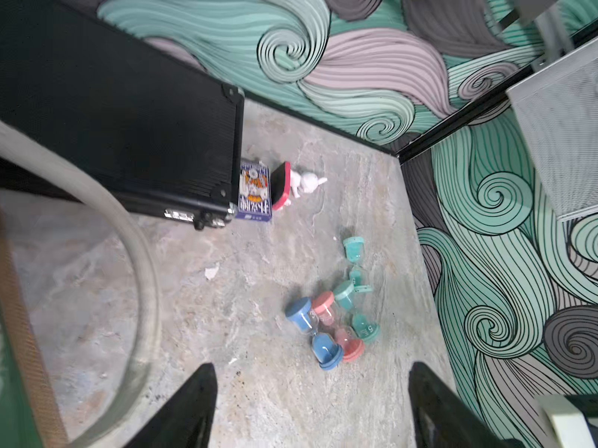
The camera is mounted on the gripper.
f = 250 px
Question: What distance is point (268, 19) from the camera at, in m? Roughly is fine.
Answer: 0.41 m

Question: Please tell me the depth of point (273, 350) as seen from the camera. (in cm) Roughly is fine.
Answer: 37 cm

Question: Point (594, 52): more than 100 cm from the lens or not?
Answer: no

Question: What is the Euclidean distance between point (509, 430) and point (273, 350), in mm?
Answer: 616 mm

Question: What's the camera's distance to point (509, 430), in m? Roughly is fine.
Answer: 0.54 m

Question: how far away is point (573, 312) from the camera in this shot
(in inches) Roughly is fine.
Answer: 19 in

